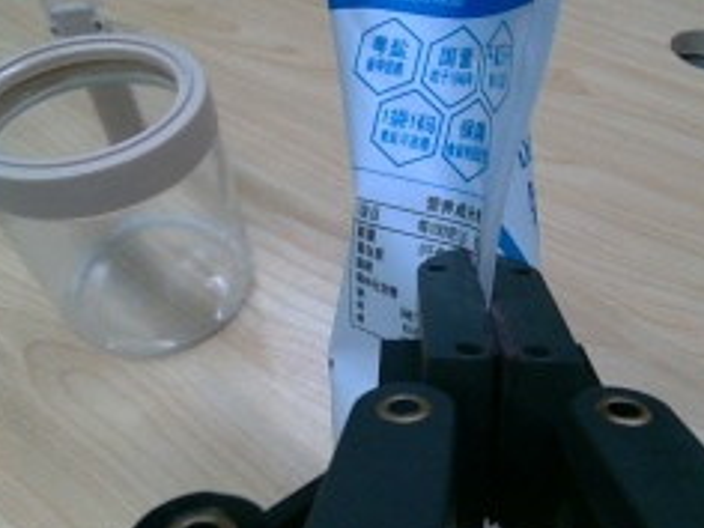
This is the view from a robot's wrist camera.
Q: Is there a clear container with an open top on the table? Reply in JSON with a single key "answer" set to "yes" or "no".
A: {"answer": "yes"}
Q: Looking at this photo, is the point at (216, 61) or the point at (210, 371) farther from where the picture was taken?
A: The point at (216, 61) is more distant.
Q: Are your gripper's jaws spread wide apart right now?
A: No, they're nearly together.
Q: the point at (317, 419) vs the blue-and-white pouch near (445, 105), which is further away
A: The more distant is the point at (317, 419).
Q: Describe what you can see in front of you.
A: My black gripper jaws are at the lower right, closed on a white packet with blue printing in Chinese characters. To the left, a clear jar with a pale rim stands open on a light wood-grain tabletop.
Q: How far apart are the point at (547, 117) and the blue-and-white pouch near (445, 105) in real space, point to point? (in centimeters)
A: They're about 24.7 centimetres apart.
